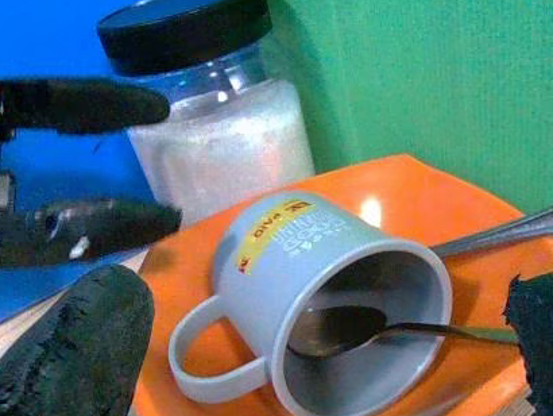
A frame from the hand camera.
Q1. Is point (74, 388) further away from the camera than point (351, 56)? Answer in JSON.
A1. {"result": false}

Q2. What's the 3D distance point (548, 128) to point (337, 116) (centimetres)? Answer in JSON.
A2. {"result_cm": 14.3}

Q3. Compute the norm of the vector from point (88, 328) to point (269, 369). (Unit: centimetres) Answer in JSON.
A3. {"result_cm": 13.2}

Q4. Estimate the true distance between point (74, 388) and point (351, 56). (Unit: centimetres) Answer in JSON.
A4. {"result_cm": 28.8}

Q5. please estimate depth for point (548, 128)
(Unit: centimetres) Answer in JSON.
A5. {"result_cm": 24.6}

Q6. How far does point (88, 328) lie from the point of view of this shot (centimetres)? Answer in JSON.
A6. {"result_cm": 7.6}

Q7. Between point (47, 388) and point (337, 116), which is further from where the shot was taken? Answer in JSON.
A7. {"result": "point (337, 116)"}

Q8. please estimate depth for point (269, 369)
(Unit: centimetres) Answer in JSON.
A8. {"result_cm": 19.9}

